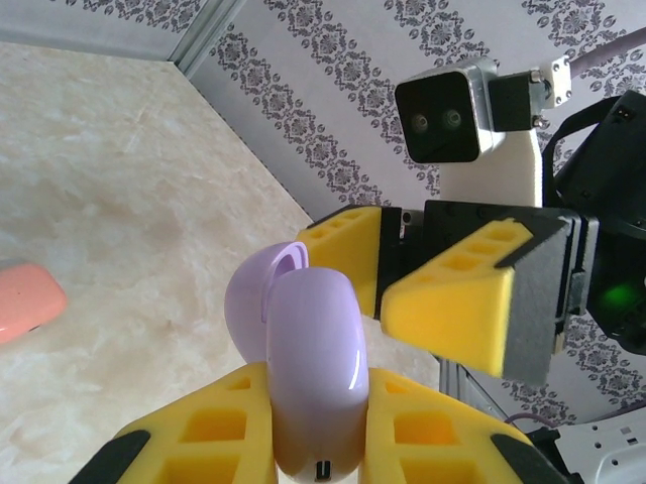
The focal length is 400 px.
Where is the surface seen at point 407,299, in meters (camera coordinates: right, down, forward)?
(0.027, 0.017, 0.120)

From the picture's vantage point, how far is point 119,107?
1.611 feet

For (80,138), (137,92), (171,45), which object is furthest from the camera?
(171,45)

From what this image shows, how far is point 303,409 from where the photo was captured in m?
0.07

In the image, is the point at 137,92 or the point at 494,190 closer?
the point at 494,190

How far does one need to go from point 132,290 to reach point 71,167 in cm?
14.0

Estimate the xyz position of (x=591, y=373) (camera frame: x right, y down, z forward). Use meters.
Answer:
(0.492, 0.229, 0.700)

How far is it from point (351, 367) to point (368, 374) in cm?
1.3

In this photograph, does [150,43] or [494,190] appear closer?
[494,190]

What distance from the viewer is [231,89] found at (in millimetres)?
732

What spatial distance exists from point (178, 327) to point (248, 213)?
23.5cm

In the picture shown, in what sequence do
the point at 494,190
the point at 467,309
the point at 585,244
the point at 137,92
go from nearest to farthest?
the point at 467,309
the point at 585,244
the point at 494,190
the point at 137,92

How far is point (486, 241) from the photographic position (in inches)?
5.45

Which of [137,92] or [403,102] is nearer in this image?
[403,102]

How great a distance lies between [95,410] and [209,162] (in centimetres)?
37.6

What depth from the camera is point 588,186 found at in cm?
20.4

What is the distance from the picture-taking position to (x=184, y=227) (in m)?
0.44

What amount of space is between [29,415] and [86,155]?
26.1cm

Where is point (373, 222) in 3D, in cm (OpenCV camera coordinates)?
(2.9, -1.1, 19.7)

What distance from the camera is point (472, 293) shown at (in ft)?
0.38

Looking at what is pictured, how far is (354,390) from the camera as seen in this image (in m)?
0.07

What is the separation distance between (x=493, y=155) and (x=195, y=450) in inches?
6.84

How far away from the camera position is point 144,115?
1.703 ft
